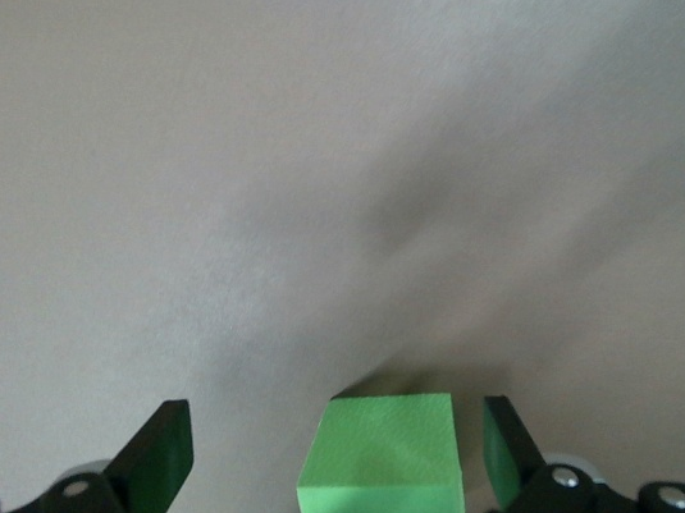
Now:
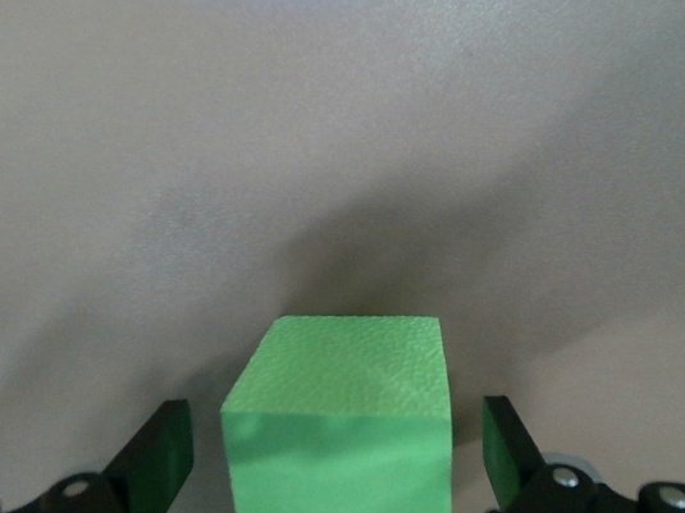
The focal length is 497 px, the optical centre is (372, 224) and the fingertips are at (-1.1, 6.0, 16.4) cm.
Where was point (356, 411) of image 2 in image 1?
[387, 484]
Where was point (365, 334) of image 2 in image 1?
[394, 414]
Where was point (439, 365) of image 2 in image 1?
[448, 440]
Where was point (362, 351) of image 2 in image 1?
[392, 430]
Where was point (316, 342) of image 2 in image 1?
[359, 423]
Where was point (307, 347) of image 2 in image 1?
[352, 428]
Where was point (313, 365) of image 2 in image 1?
[357, 444]
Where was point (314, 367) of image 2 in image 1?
[358, 447]
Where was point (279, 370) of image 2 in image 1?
[333, 450]
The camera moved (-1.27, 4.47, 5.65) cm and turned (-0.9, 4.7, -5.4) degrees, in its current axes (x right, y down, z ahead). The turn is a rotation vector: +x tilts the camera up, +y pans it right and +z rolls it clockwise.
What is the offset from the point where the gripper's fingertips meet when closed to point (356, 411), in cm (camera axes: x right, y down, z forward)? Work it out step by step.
Same point in image 1: (387, 484)
Lens distortion: small
Corrected for the turn = (387, 484) rotated by (0.9, -4.7, 5.4) degrees = (322, 473)
Disparity in y = 473 - 411 = 62 px
Pixels from centre = 473 - 224 = 249 px
Depth = (focal length * move down - pixels from centre * move ahead) / disparity = (497 * 4.47 - 249 * 5.65) / 62 = (2221.59 - 1406.85) / 62 = 814.74 / 62 = 13.1 cm
Right of the camera = (x - centre x) * depth / focal length = (356 - 372) * 13.1 / 497 = -0.4 cm
Down from the camera = (y - centre y) * depth / focal length = (411 - 224) * 13.1 / 497 = 4.9 cm
Offset = (right, down, depth) - fingertips = (-0.4, 4.9, 13.1) - (-1.1, 6.0, 16.4) = (0.7, -1.1, -3.3) cm
If I closed now, would that point be between the fingertips? maybe
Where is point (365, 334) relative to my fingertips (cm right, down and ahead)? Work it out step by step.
Same point in image 1: (394, 414)
Lens distortion: small
Corrected for the turn = (394, 414) rotated by (0.9, -4.7, 5.4) degrees = (336, 405)
Disparity in y = 405 - 334 = 71 px
Pixels from centre = 405 - 224 = 181 px
Depth = (focal length * move down - pixels from centre * move ahead) / disparity = (497 * 4.47 - 181 * 5.65) / 71 = (2221.59 - 1022.65) / 71 = 1198.94 / 71 = 16.9 cm
Right of the camera = (x - centre x) * depth / focal length = (365 - 372) * 16.9 / 497 = -0.2 cm
Down from the camera = (y - centre y) * depth / focal length = (334 - 224) * 16.9 / 497 = 3.7 cm
Offset = (right, down, depth) - fingertips = (-0.2, 3.7, 16.9) - (-1.1, 6.0, 16.4) = (0.9, -2.3, 0.5) cm
If I closed now, would that point be between the fingertips? no
